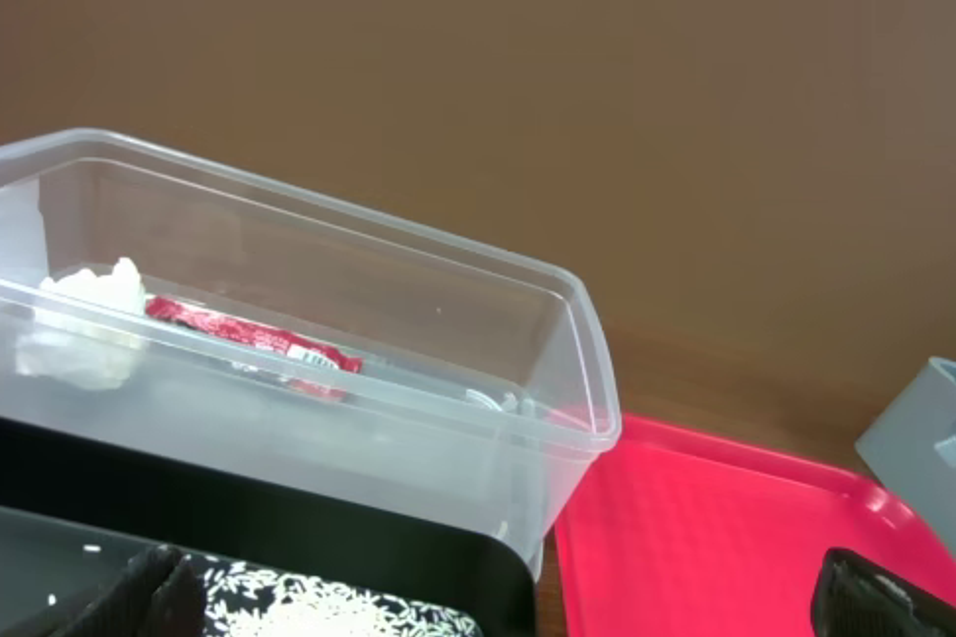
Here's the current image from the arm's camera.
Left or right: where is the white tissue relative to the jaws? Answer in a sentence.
The answer is left.
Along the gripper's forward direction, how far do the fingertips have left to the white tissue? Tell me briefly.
About 5.7 inches.
